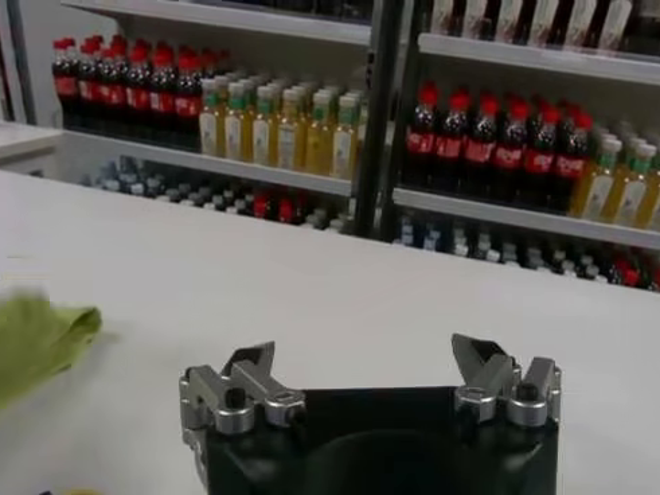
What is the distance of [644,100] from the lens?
3.873ft

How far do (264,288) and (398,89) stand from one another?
0.630 m

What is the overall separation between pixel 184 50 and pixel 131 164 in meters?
0.405

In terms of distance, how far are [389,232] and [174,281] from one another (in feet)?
2.437

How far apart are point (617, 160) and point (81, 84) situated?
1.377m

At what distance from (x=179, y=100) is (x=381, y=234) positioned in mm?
628

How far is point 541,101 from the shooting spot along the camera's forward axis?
1112 mm

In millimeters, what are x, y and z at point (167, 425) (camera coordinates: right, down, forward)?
(-116, 127, 323)

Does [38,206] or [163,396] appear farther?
[38,206]

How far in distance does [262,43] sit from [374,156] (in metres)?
0.609

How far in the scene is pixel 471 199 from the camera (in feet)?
3.507

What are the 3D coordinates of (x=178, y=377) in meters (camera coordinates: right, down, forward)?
(-0.123, 0.105, 0.367)

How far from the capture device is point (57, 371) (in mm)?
355

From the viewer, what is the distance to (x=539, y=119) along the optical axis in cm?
100.5

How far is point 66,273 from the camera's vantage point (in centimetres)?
49.1

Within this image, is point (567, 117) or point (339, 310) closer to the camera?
point (339, 310)

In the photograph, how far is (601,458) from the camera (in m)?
0.323

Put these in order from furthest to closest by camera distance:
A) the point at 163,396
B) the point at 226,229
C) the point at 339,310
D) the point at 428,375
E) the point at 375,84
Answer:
the point at 375,84 > the point at 226,229 > the point at 339,310 > the point at 428,375 > the point at 163,396

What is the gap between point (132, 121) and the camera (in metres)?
1.239

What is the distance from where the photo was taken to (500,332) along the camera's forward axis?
0.460 m

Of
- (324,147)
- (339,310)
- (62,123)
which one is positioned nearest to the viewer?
(339,310)

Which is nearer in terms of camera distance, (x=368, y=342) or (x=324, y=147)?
(x=368, y=342)

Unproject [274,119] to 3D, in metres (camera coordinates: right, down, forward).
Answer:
(-0.139, -0.327, 1.150)
